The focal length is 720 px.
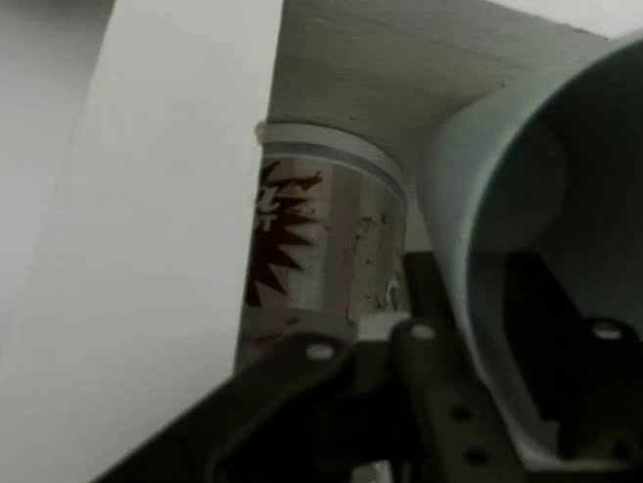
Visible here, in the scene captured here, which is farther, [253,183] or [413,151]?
[413,151]

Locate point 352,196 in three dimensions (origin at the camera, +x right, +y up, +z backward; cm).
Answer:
(1.1, 1.6, -25.7)

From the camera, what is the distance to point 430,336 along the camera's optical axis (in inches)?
4.98

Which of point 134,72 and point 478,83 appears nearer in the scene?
point 134,72

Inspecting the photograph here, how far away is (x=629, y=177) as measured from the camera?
0.23 m

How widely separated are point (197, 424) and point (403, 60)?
0.537 ft

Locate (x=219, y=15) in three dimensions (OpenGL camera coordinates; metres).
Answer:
(-0.025, 0.055, -0.173)

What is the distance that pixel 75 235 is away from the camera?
134 millimetres

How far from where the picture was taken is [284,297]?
0.769ft

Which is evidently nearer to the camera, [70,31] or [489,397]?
[489,397]

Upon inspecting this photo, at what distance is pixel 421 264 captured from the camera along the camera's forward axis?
0.16 meters

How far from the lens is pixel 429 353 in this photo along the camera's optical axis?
12.1 centimetres

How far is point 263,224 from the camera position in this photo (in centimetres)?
24.5

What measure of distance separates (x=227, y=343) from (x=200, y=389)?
0.01 meters

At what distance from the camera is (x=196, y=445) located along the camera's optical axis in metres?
0.10

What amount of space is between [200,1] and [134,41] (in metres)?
0.02

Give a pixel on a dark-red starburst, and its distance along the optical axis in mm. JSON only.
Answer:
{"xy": [286, 239], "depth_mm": 243}

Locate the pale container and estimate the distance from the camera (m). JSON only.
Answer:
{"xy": [347, 225], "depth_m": 0.251}
